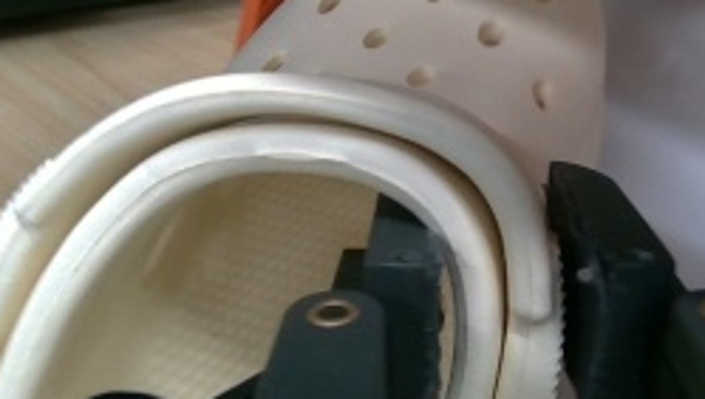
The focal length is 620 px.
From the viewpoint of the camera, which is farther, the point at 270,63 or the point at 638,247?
the point at 270,63

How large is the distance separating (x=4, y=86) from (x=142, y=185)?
20.6 centimetres

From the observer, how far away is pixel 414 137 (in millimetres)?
83

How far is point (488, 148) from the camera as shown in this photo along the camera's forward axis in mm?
82

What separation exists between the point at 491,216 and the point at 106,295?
61mm

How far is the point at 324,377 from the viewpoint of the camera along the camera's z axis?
0.062 meters

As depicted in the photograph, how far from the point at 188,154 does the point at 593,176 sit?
0.060 m

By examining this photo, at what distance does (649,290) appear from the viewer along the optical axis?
0.071 metres

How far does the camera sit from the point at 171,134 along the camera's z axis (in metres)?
0.089

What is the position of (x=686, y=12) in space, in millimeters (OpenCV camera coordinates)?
(133, -75, 227)

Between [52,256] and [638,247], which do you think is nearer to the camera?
[638,247]

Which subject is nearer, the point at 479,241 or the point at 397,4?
the point at 479,241

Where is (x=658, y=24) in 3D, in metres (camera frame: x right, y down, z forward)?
(0.121, -0.069, 0.226)

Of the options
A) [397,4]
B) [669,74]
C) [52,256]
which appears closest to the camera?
[52,256]

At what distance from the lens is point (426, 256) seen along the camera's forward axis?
7.7 centimetres

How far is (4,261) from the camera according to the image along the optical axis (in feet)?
0.301

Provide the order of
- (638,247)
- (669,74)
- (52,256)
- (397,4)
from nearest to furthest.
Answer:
(638,247), (52,256), (397,4), (669,74)

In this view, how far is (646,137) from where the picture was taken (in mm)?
198

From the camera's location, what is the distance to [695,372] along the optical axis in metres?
0.061

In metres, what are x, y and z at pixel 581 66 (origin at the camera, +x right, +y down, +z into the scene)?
(0.049, -0.029, 0.126)

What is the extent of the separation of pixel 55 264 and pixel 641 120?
0.598 feet

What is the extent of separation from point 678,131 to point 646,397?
5.93 inches

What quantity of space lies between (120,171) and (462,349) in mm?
54
